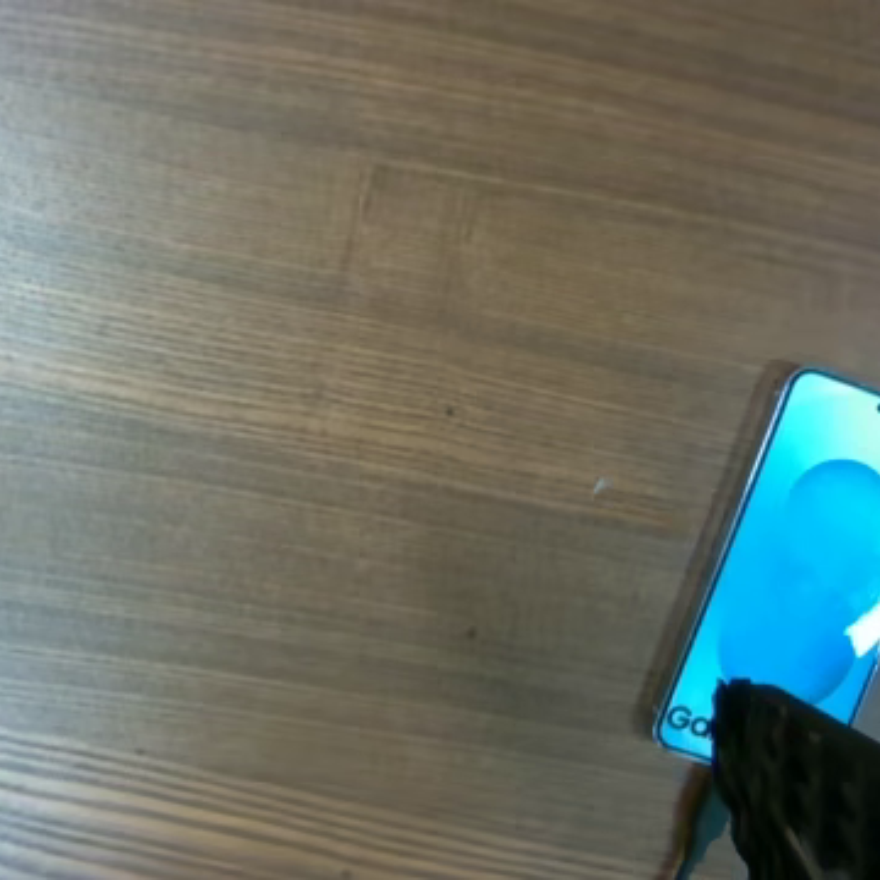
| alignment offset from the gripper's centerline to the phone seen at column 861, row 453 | 0.178 m to the right, 0.054 m down |
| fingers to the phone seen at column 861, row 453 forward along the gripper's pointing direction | 0.179 m |
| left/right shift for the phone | 0.178 m to the right |
